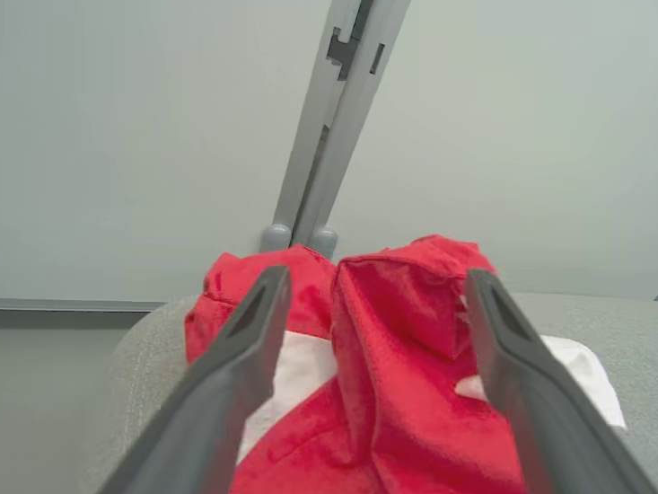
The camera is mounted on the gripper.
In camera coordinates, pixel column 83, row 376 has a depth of 0.627 m.
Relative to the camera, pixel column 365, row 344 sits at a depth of 0.173 m.
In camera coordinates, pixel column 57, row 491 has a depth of 0.511 m.
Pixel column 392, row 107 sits 0.565 m from the camera.
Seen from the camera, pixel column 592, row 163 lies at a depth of 0.705 m.
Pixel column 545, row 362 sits 0.076 m from the camera.
